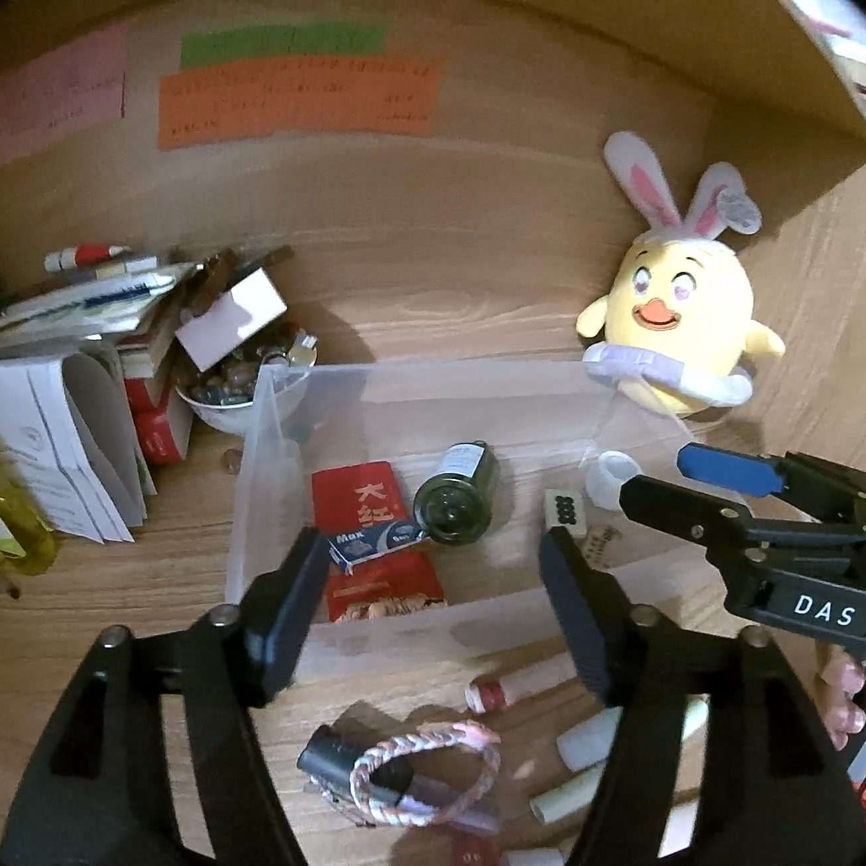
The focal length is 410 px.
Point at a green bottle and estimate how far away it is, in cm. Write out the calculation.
Location: (455, 497)
Edges: (420, 485), (493, 497)
Apparent size = √((493 - 420)² + (497 - 485)²) = 74 px
True size ≈ 3.8 cm
Depth = focal length · true size / apparent size = 410 · 3.8 / 74 = 21.1 cm
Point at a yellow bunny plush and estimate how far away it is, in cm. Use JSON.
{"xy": [674, 314], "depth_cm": 29.6}
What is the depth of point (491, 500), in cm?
21.0
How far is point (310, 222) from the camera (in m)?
0.274
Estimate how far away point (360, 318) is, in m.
0.341
